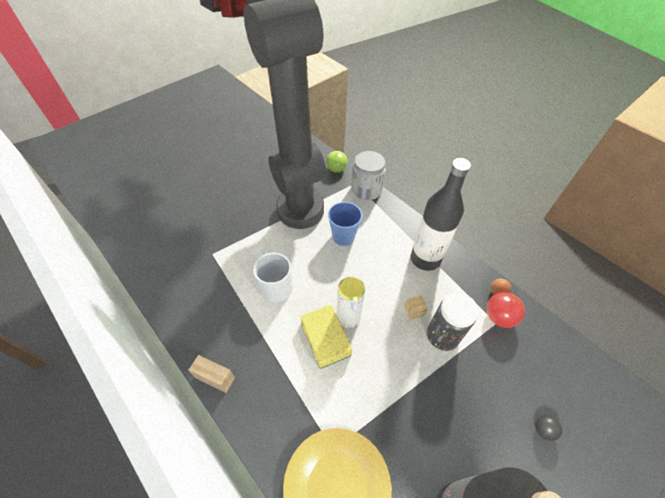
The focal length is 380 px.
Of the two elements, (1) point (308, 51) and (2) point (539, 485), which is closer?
(2) point (539, 485)

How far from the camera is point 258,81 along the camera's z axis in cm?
176.0

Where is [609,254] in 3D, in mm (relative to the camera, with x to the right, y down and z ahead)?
(1345, 26, 1836)

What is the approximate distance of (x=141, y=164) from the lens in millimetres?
1107

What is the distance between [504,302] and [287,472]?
0.530m

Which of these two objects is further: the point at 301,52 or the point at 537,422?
the point at 537,422

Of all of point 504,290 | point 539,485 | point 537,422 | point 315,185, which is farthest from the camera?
point 315,185

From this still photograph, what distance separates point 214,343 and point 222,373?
10.0 centimetres

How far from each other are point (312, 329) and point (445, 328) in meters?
0.262

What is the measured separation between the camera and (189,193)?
3.419 ft

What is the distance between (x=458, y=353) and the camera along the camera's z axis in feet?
2.589

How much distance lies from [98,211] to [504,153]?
2.178 meters

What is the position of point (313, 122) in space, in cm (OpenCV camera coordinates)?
(-9.5, -64.1, 191.3)

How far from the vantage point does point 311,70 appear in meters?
1.820

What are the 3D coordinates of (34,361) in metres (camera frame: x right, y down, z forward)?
(-1.159, 0.438, 1.473)

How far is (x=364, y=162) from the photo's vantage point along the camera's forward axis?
0.968 metres

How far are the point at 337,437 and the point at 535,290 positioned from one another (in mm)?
1429

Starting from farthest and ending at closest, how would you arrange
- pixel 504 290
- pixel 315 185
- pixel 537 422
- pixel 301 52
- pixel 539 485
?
pixel 315 185 → pixel 504 290 → pixel 537 422 → pixel 301 52 → pixel 539 485

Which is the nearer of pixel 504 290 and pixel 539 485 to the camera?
pixel 539 485

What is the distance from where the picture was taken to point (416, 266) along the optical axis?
907 millimetres

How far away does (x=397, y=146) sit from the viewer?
91.81 inches

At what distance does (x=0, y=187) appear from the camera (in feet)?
1.923

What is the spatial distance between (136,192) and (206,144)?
0.256 m
